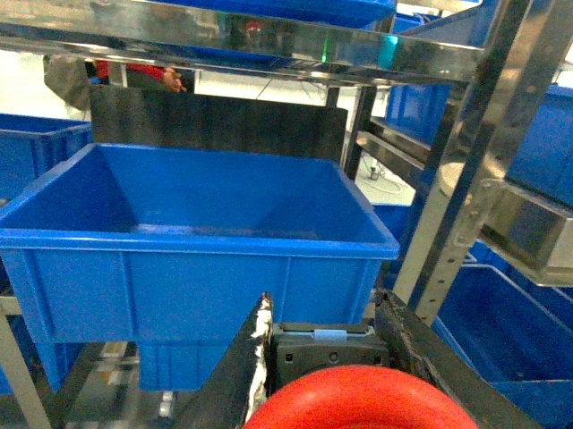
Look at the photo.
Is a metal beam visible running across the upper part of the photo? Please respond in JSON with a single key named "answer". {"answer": "yes"}
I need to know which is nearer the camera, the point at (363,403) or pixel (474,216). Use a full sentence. Checking the point at (363,403) against pixel (474,216), the one with less depth is the point at (363,403).
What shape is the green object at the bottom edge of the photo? It is rounded, but red, not green.
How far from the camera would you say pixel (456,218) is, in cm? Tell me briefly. The range from the camera to pixel (456,218) is 57.5 centimetres.
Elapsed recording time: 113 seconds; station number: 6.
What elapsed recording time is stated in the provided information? The stated elapsed recording time is 113 seconds.
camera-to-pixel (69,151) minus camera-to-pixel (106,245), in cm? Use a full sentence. Relative to the camera, pixel (69,151) is deeper than pixel (106,245) by 55.8 centimetres.
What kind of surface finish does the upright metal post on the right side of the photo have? Shiny and reflective
